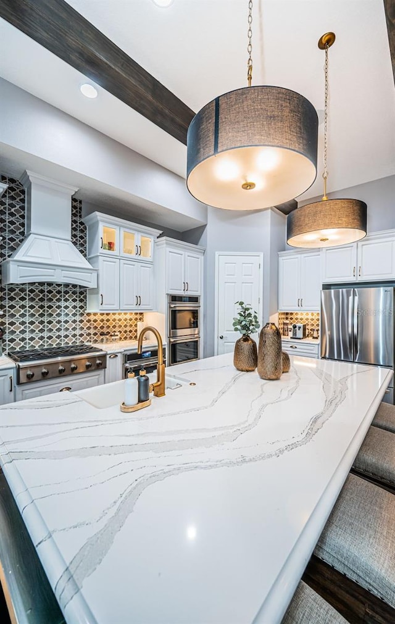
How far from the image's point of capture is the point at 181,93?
2.36 meters

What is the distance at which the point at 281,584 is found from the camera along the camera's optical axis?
47 centimetres

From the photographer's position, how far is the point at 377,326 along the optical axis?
3.26 m

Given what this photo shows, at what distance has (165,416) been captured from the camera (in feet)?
3.79

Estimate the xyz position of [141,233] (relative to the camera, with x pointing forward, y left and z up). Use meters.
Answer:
(3.59, 0.76, 1.06)

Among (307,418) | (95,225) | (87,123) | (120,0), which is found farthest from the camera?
(95,225)

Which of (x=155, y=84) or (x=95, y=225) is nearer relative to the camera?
(x=155, y=84)

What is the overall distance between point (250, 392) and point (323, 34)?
2442 millimetres

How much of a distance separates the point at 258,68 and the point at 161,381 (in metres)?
2.48

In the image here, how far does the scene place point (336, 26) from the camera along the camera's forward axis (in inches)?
69.6

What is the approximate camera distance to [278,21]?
5.73 feet

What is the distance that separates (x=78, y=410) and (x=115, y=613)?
2.94 feet

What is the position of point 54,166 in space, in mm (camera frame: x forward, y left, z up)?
(2502, 1347, 1367)

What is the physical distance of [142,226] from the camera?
3.53 metres

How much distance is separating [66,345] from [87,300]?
0.61m

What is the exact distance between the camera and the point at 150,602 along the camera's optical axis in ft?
1.45

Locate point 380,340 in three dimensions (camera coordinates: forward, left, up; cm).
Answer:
(323, -223, -35)

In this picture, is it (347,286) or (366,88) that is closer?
(366,88)

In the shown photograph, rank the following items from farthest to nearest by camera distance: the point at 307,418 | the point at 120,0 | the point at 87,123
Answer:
the point at 87,123 > the point at 120,0 > the point at 307,418

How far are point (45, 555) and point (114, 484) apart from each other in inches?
8.5

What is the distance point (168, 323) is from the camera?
373 centimetres

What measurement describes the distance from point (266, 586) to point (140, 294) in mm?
3351

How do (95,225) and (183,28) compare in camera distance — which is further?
(95,225)
